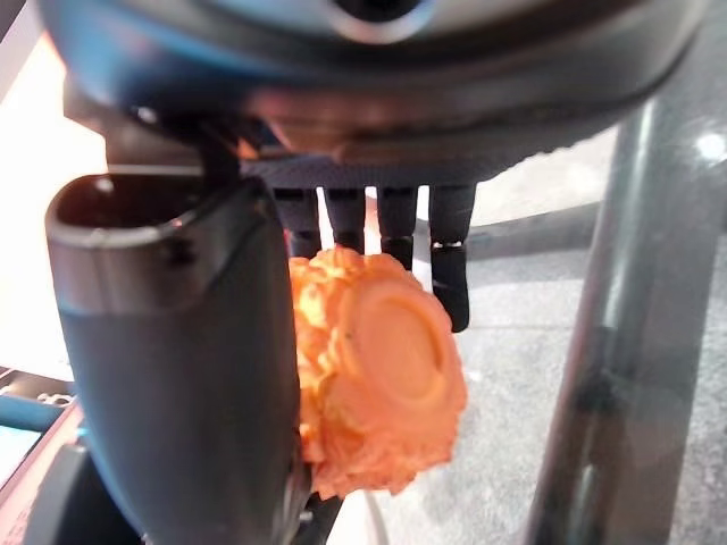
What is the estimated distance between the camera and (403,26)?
39 millimetres

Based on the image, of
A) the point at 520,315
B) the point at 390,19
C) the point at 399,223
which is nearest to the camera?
the point at 390,19

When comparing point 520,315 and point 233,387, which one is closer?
point 233,387

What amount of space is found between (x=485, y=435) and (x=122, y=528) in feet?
1.699

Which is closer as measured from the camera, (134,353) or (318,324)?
(134,353)

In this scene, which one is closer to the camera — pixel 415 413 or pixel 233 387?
pixel 233 387

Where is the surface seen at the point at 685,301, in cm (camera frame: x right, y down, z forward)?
(13.9, 0.8, 14.8)

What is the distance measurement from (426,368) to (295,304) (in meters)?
0.045

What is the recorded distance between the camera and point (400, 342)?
0.348 feet

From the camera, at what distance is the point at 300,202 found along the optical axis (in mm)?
122

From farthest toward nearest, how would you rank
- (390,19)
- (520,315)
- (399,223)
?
1. (520,315)
2. (399,223)
3. (390,19)

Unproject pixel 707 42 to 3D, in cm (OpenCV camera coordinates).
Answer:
(18.5, -12.8, 17.9)

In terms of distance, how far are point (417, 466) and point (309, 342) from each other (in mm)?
50

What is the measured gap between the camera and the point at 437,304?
117mm

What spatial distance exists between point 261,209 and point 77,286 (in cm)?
2.3

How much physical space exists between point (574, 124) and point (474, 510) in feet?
1.941

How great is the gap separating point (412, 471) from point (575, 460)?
107 millimetres

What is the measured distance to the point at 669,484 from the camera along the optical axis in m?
0.131

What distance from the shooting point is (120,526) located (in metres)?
0.127

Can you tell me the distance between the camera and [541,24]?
0.040 metres

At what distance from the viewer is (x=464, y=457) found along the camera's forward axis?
0.553 m

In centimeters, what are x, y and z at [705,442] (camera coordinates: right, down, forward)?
(16.6, 7.7, 16.4)

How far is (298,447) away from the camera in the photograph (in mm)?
80
